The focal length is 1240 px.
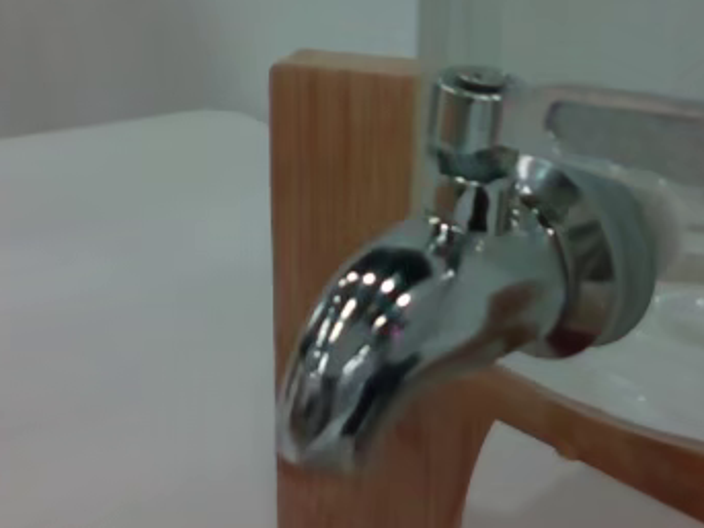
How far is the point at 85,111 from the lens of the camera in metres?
0.89

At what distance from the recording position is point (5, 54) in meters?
0.98

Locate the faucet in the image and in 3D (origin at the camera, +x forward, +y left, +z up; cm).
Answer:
(436, 298), at (18.0, -1.2, -0.5)

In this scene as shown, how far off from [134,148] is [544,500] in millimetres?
368

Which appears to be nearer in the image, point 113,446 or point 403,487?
point 403,487

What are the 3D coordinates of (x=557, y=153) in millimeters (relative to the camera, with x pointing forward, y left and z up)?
(163, -27, 15)

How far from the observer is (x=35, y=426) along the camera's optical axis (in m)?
0.41

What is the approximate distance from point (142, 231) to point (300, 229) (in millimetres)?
295

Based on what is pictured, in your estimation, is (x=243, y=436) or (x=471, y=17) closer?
(x=471, y=17)

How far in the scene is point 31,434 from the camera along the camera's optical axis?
402mm

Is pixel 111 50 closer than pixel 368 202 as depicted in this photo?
No

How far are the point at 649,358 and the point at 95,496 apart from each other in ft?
0.70

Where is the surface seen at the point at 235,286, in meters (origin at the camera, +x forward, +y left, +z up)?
(0.510, 0.047, -0.009)

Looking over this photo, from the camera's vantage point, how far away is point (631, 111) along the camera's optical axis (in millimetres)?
150

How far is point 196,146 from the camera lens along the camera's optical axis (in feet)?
2.22

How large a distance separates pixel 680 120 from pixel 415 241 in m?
0.05

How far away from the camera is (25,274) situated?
515 millimetres

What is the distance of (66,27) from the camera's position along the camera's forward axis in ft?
2.89
